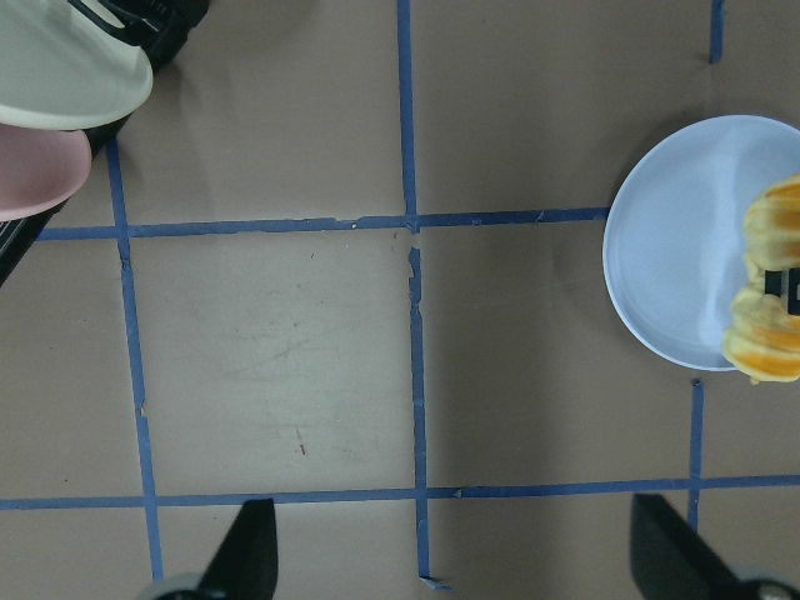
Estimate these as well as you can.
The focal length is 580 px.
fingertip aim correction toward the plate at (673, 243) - Right 8 inches / up 3 inches
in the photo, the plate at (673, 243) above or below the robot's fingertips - Above
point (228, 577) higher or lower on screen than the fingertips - Lower
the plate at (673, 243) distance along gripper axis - 13 inches
